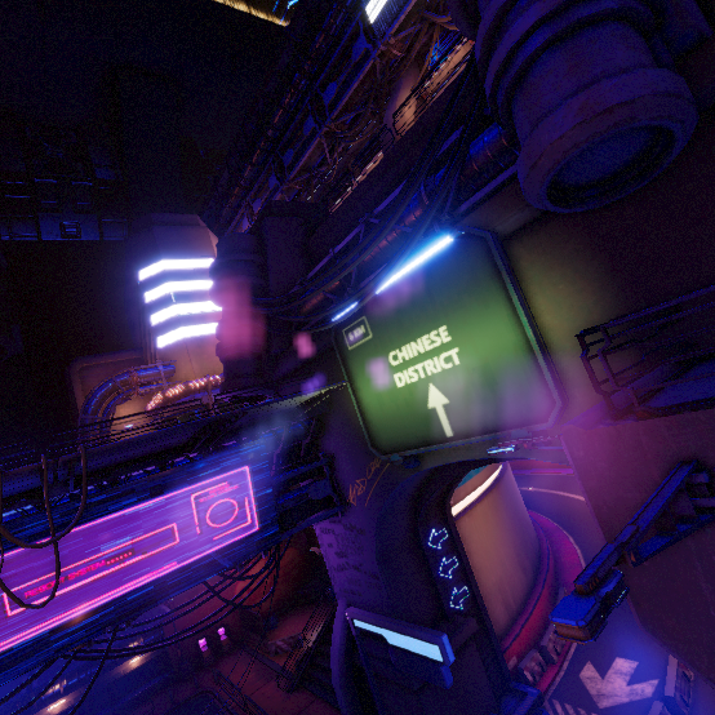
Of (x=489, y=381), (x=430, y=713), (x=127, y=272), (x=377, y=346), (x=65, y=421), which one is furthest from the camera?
(x=65, y=421)

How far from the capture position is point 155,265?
4241cm

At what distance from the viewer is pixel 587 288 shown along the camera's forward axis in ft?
33.1

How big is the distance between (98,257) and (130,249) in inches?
1235

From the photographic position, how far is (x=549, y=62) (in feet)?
23.7

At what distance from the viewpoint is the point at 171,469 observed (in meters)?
13.8

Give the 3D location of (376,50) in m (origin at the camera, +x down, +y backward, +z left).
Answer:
(-22.87, -30.95, -1.32)

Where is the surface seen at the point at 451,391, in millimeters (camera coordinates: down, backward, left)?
(1051, -12790, -2825)

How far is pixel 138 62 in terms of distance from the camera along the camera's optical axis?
187 ft

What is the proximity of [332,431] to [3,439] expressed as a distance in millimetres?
50801

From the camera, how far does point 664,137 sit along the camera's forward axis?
23.0ft

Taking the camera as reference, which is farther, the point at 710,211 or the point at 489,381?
the point at 489,381

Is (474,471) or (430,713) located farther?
(474,471)

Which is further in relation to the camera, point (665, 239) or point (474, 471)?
point (474, 471)

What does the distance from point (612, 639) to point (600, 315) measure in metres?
20.4

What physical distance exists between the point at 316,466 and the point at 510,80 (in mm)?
15523

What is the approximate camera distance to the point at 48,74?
53.6 m

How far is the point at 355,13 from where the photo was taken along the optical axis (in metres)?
31.8

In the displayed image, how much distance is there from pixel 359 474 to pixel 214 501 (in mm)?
6191

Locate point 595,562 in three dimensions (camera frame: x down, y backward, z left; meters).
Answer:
(1.57, -3.27, -1.82)

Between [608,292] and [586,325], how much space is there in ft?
2.96

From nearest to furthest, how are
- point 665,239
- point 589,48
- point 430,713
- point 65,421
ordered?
point 589,48
point 665,239
point 430,713
point 65,421

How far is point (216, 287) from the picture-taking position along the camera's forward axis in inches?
797
